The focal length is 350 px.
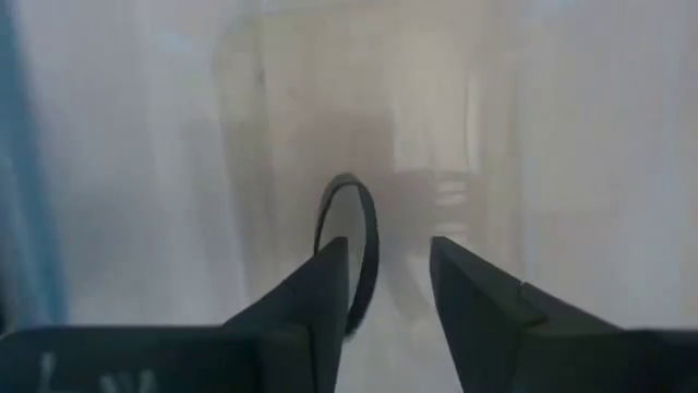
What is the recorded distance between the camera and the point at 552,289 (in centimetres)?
14.9

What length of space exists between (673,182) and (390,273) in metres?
0.120

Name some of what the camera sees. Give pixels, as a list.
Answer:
- black rubber band (371, 234)

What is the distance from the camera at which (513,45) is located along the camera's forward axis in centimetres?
13.3

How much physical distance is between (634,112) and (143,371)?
0.576 ft

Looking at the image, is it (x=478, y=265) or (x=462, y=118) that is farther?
(x=462, y=118)

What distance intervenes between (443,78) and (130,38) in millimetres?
119

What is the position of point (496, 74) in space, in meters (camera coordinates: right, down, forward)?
(0.057, -0.046, 0.134)

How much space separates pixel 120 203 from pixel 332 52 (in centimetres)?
10.3

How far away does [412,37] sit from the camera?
13.2cm

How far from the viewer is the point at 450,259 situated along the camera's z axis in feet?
0.282

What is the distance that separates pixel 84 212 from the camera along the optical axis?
0.143 m

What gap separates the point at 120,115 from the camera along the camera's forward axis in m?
0.137

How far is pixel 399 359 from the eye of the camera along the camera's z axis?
151 millimetres

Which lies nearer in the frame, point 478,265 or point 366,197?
point 478,265

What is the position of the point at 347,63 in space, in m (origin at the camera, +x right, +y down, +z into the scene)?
(0.000, -0.050, 0.134)

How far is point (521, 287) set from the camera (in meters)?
0.071
